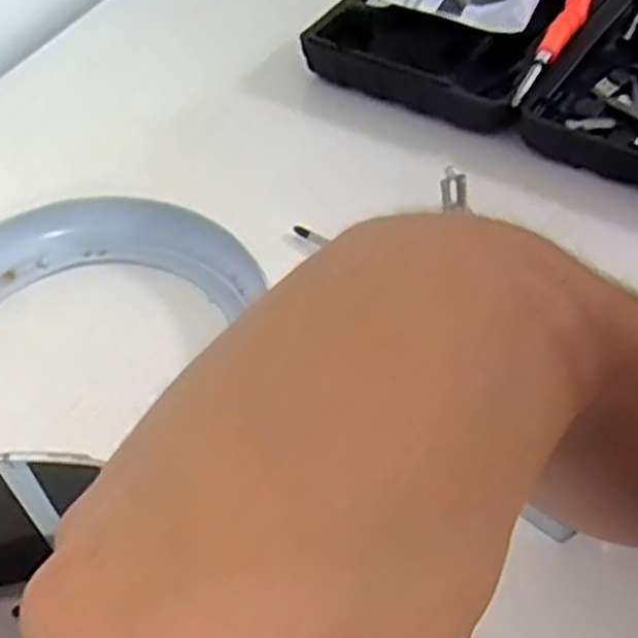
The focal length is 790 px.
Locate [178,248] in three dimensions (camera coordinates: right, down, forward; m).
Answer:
(-0.085, -0.040, 0.484)

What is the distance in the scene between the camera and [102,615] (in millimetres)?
119

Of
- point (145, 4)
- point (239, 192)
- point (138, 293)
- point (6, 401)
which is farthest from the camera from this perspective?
point (145, 4)

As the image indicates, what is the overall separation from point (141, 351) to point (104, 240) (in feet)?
0.272

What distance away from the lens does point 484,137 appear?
0.537 m

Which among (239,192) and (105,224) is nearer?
(105,224)

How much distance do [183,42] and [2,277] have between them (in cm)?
24.5

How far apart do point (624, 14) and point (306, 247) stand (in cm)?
28.6

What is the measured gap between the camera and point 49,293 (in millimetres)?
478

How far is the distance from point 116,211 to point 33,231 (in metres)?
0.054

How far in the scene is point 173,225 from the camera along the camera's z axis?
0.479 meters

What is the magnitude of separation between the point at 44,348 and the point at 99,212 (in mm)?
89

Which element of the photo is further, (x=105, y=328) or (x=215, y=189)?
(x=215, y=189)

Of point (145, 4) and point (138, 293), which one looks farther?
point (145, 4)

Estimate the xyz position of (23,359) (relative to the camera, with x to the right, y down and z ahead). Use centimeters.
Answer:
(-16.9, 2.3, 44.9)

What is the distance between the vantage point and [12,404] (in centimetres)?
43.0

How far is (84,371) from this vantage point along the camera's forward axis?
0.446m

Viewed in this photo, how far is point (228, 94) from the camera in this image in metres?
0.604

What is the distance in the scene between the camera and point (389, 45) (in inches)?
23.39

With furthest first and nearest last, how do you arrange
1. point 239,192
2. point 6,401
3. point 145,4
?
point 145,4, point 239,192, point 6,401

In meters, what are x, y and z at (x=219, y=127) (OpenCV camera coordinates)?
(-0.072, -0.133, 0.592)

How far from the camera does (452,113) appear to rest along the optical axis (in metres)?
0.551

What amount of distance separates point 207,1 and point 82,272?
275 millimetres
